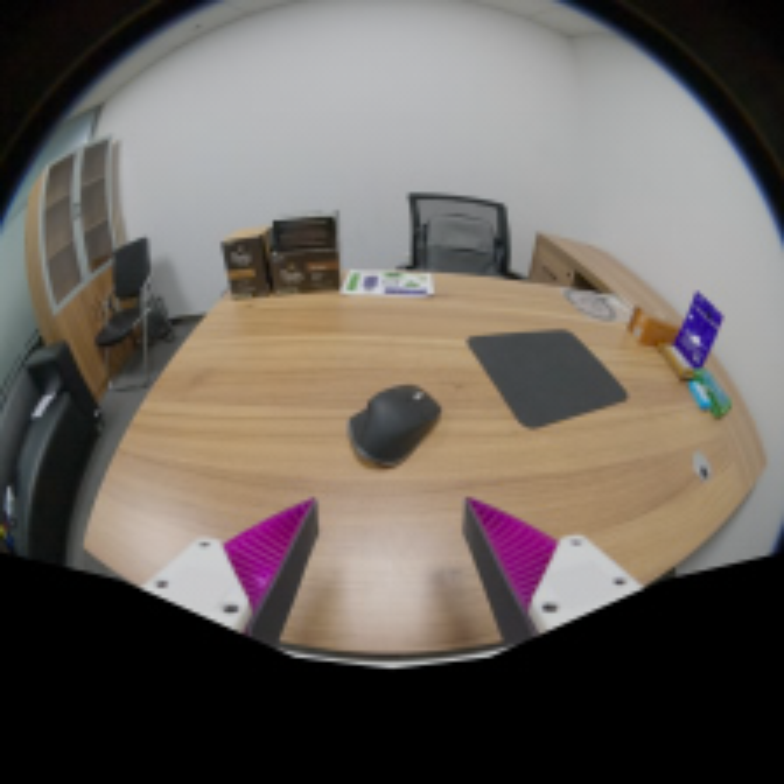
need width of the mouse near [397, 421]
[cm] Return JSON.
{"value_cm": 6.9}

Estimate the distance from the camera to the mouse near [397, 421]. [cm] Return JSON.
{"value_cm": 32.1}

